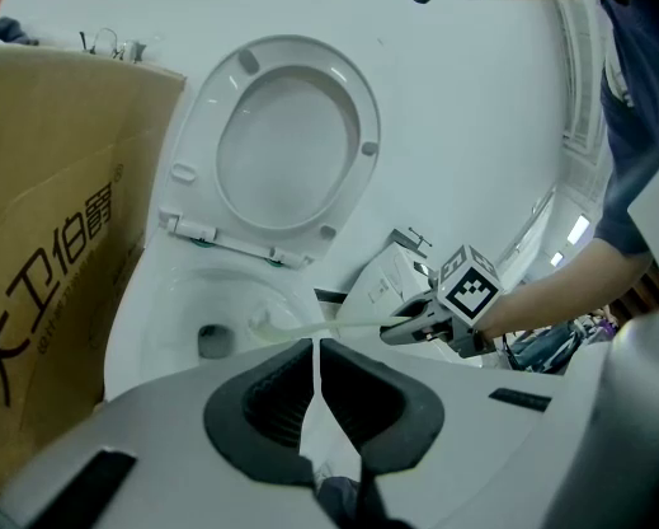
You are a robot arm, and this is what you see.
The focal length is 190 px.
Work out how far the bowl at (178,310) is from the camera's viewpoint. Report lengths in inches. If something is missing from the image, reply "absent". 12.0 in.
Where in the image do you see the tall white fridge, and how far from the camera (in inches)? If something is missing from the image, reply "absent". absent
